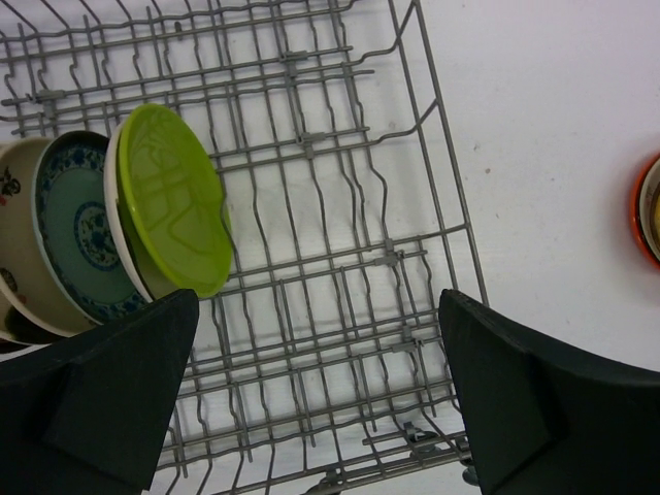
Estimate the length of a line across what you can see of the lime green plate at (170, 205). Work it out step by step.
Physical size ≈ 14.3 cm
Edge pixels: (135, 109), (215, 293)
Apparent size = √((215 - 135)² + (293 - 109)²) = 201 px
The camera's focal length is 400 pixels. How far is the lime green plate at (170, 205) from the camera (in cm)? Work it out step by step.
Depth = focal length · physical size / apparent size = 400 · 14.3 / 201 = 28.5 cm
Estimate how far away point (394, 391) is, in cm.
38.3
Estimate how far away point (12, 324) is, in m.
0.26
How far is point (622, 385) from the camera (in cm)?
5.6
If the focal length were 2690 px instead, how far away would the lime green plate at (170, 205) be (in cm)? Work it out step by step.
Depth = focal length · physical size / apparent size = 2690 · 14.3 / 201 = 191.4 cm
